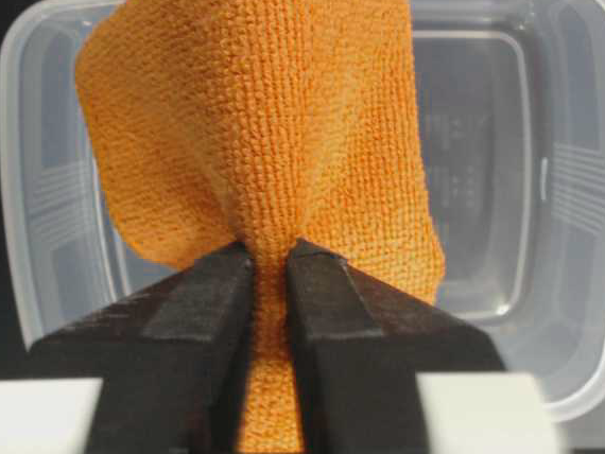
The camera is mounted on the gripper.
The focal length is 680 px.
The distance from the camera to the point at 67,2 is 219 millimeters.
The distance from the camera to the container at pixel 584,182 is 250 millimeters.
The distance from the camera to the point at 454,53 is 274 millimeters.
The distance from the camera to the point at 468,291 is 292 millimeters.
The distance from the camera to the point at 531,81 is 271 millimeters.
